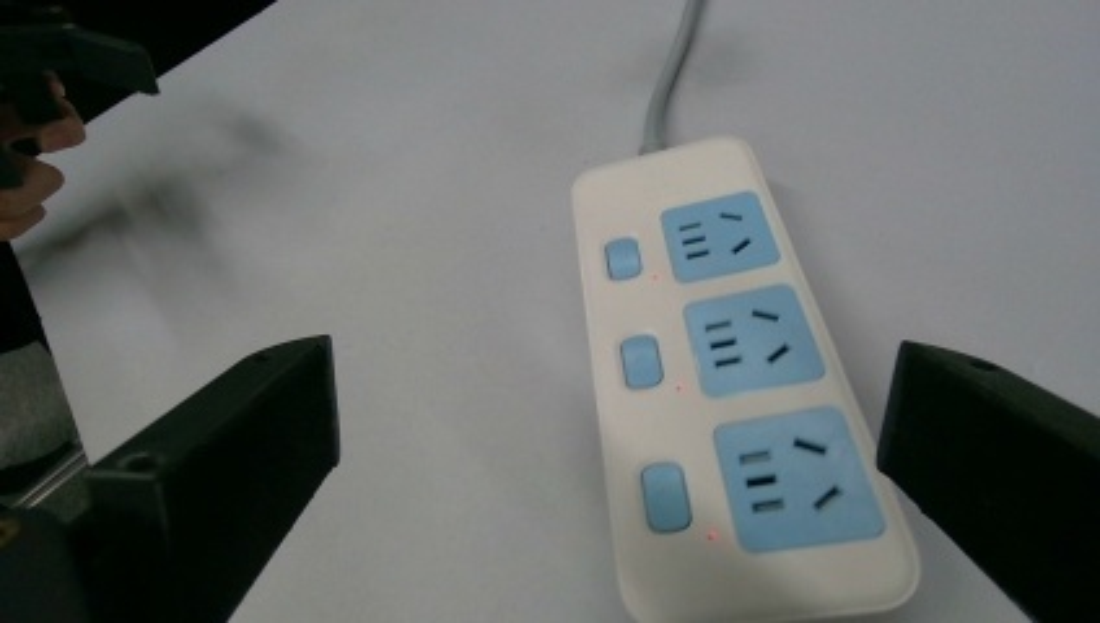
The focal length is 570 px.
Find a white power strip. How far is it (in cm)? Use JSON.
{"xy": [761, 530], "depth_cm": 13.9}
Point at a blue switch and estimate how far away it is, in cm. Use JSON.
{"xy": [662, 473], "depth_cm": 15.4}
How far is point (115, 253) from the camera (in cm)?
35.2
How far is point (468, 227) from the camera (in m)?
0.27
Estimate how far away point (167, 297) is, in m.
0.31
